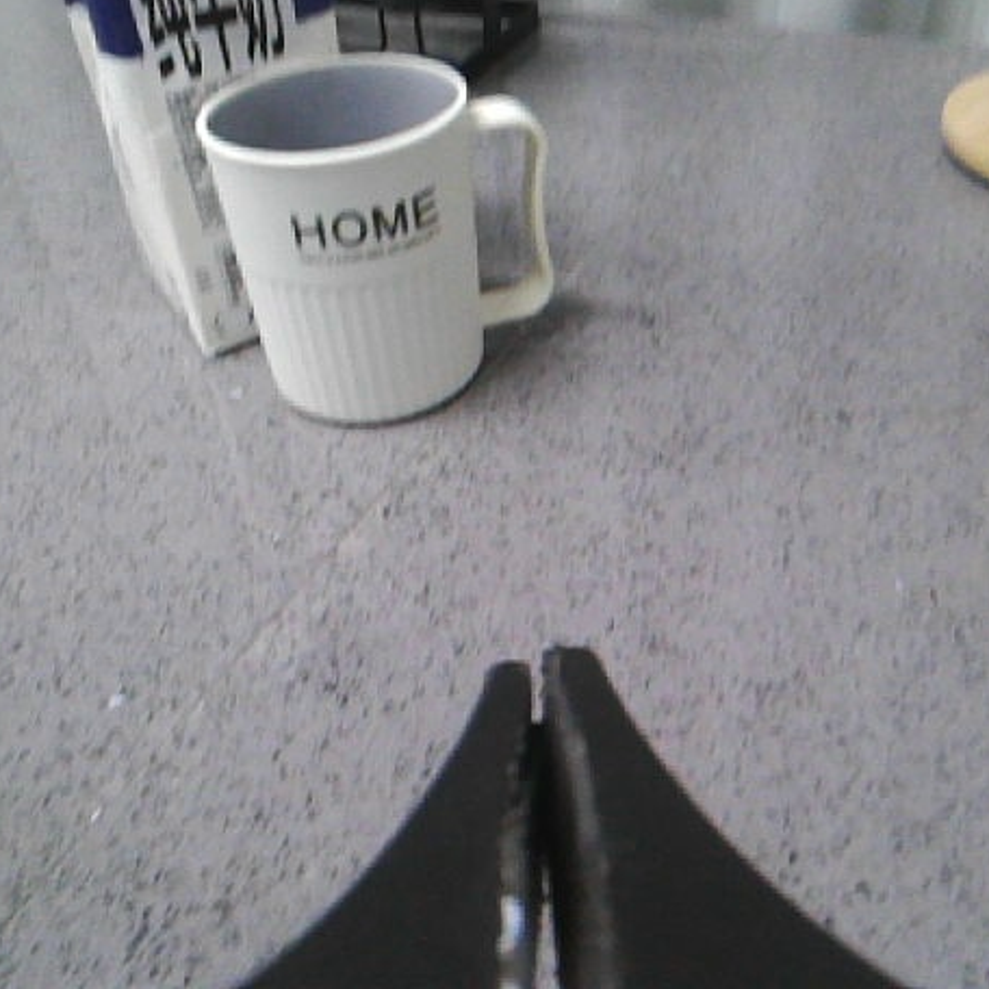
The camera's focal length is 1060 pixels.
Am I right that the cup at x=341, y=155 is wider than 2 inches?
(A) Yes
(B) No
(A)
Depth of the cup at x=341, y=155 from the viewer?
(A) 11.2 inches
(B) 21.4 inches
(A)
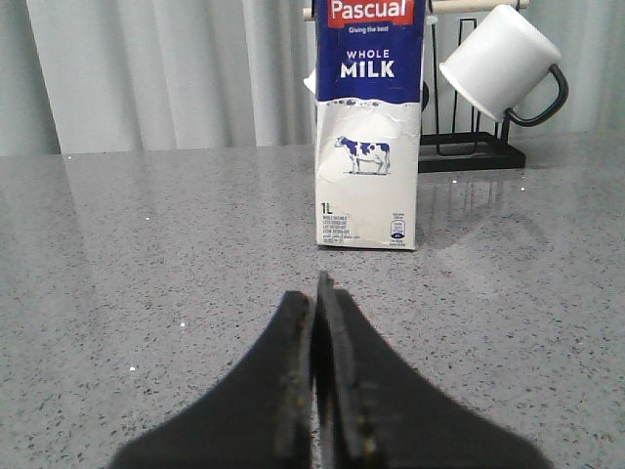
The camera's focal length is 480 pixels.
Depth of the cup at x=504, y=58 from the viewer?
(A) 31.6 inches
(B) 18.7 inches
(B)
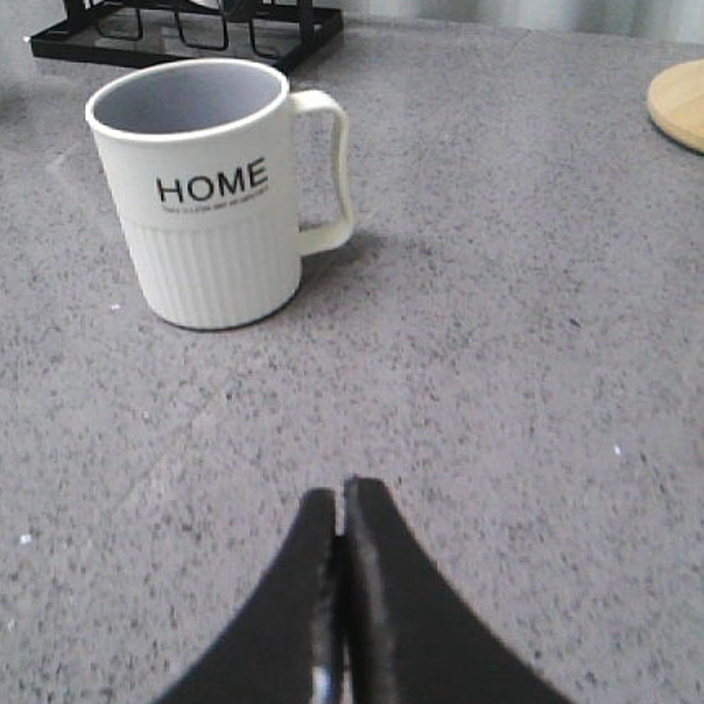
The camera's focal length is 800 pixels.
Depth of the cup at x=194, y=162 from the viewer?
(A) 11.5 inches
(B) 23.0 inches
(A)
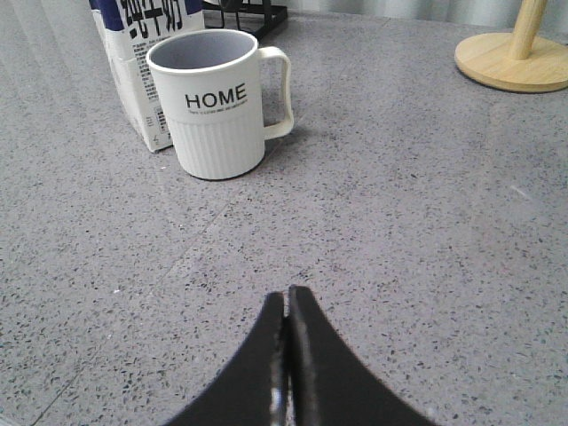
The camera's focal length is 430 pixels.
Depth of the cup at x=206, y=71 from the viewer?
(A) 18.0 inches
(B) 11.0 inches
(B)
